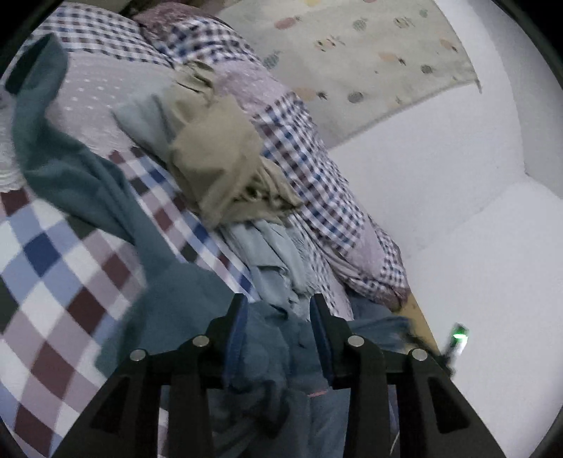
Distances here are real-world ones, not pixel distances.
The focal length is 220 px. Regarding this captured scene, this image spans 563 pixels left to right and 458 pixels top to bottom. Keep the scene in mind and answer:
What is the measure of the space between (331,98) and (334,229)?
0.73 metres

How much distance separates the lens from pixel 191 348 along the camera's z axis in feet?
0.23

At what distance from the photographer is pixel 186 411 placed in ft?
0.14

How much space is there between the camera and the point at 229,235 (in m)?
0.32

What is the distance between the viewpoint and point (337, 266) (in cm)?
92.5

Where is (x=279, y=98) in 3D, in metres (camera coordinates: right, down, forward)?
(0.009, -0.474, 0.596)

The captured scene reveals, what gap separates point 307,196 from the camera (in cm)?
75.8

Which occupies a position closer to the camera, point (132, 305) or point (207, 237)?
point (132, 305)

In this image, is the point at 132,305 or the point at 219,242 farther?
the point at 219,242

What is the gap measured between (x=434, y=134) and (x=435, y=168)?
0.767 feet

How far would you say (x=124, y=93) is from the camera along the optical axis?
220 millimetres

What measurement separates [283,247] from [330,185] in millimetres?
520

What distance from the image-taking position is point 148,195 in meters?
0.21

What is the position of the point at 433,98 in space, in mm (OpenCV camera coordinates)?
(974, -899, 850)

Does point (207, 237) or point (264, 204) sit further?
point (264, 204)

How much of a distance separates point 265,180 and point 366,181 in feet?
3.54

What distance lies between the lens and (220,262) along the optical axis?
0.28 meters
